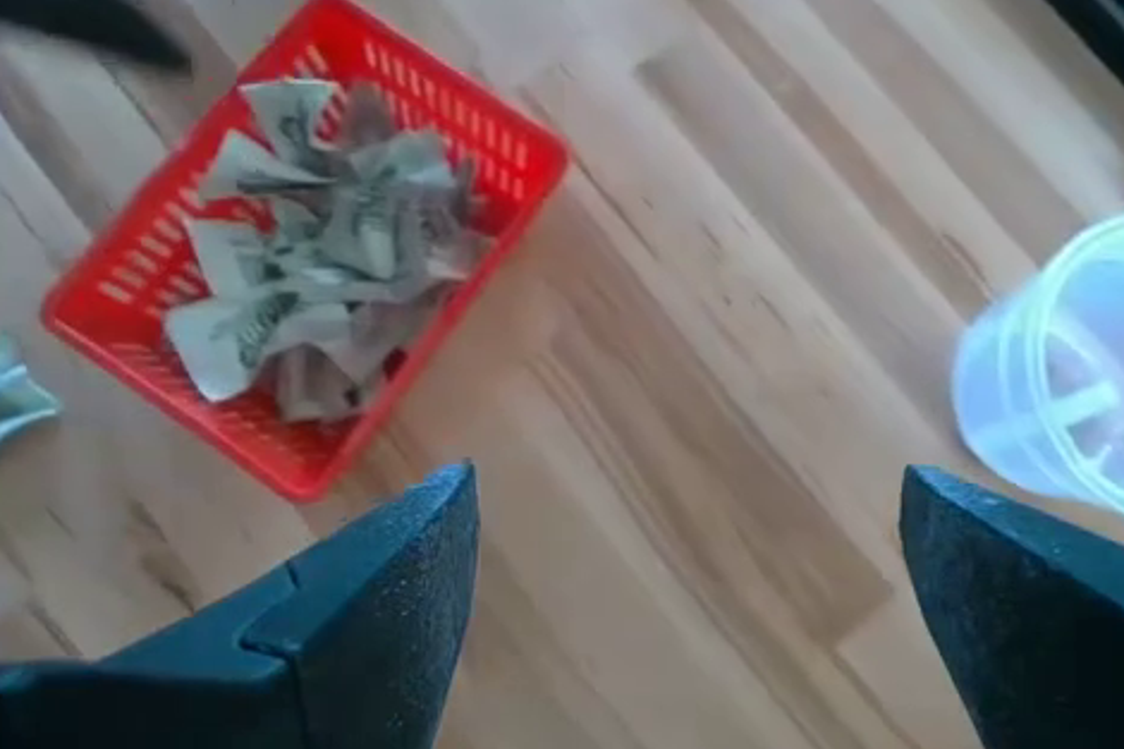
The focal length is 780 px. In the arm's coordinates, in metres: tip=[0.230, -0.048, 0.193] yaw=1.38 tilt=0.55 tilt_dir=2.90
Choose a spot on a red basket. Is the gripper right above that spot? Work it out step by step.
Red basket: pixel (132, 276)
Where the gripper would land: (640, 503)
Error right in the picture ≈ -0.184 m
Error up in the picture ≈ 0.078 m
Picture right, in the arm's axes = (cos(yaw), sin(yaw)) = (cos(1.38), sin(1.38)) = (0.190, 0.982)
Picture up, in the arm's axes = (-sin(yaw), cos(yaw)) = (-0.982, 0.190)
Move = error right × picture right + error up × picture up = -0.184 × (0.190, 0.982) + 0.078 × (-0.982, 0.190) = (-0.112, -0.166) m
Target = tip + move = (0.230, -0.048) + (-0.112, -0.166) = (0.118, -0.214) m
Length of the move = √((-0.112)² + (-0.166)²) = 0.200 m
Lined up (within 0.02 m)? 0.200 ≥ 0.02, so no
